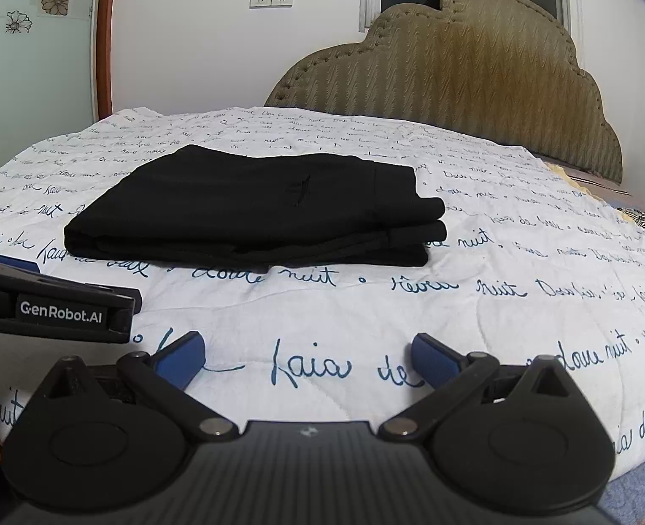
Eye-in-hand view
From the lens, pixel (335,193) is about 10 inches away.
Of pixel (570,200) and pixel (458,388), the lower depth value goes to pixel (458,388).
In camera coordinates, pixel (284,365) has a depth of 5 inches.
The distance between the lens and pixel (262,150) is 18 inches.
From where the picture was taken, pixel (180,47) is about 40 inches away.
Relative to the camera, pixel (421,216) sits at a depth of 8 inches.
